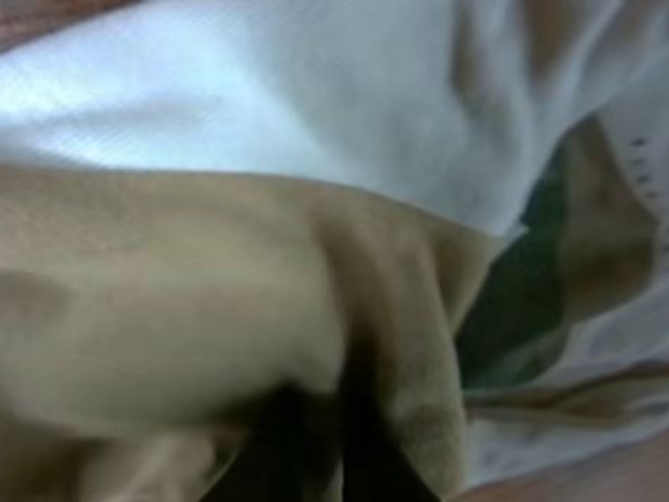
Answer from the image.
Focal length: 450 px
- how much further back is the surface at x=541, y=240 compared to the surface at x=496, y=96
Report lengths in centimeters.
- 2.3 cm
- Along the viewing direction, how far away is the surface at x=154, y=184, in centimeters?
- 6.8 cm
- From this vantage point, how far off is the surface at x=234, y=340, in centimeters?
- 8.1 cm
- distance camera the surface at x=620, y=297
Report lengths in centimeters.
- 11.1 cm
- The surface at x=590, y=438 is how far from the camera, in centimeters?
- 13.6 cm
